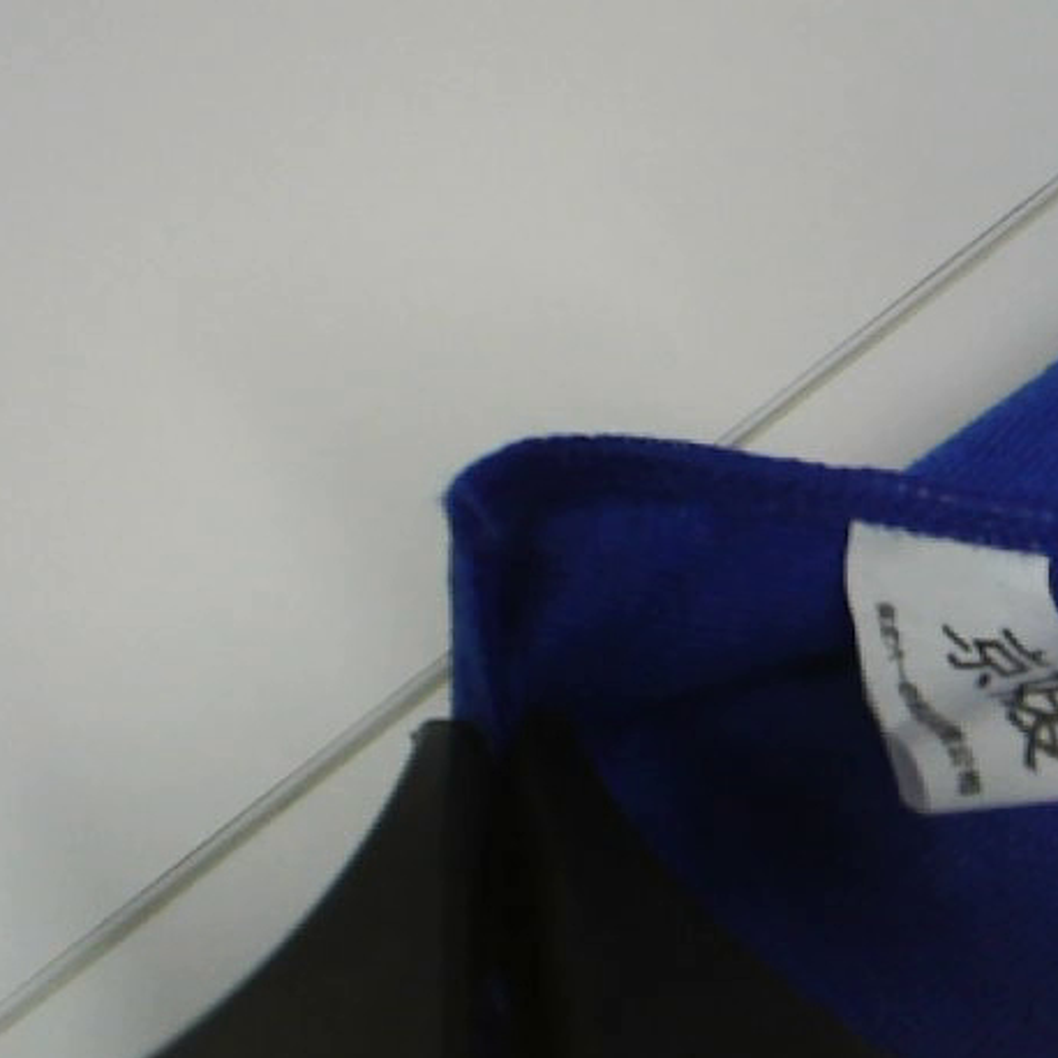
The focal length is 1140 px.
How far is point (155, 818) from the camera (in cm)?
19.7
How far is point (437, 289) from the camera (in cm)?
24.1
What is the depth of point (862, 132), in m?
0.23
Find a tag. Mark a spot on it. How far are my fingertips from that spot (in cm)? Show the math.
Where the fingertips would meet: pixel (487, 803), depth: about 12.1 cm
Tag: pixel (1012, 671), depth: about 15.6 cm
Ahead = object depth - fingertip depth = 15.6 - 12.1 = 3.5 cm
Right of the fingertips: about 7.1 cm
Down from the fingertips: about -0.9 cm
Distance = sqrt(ahead^2 + right^2 + down^2) = sqrt(3.5^2 + 7.1^2 + (-0.9)^2) = 8.0 cm
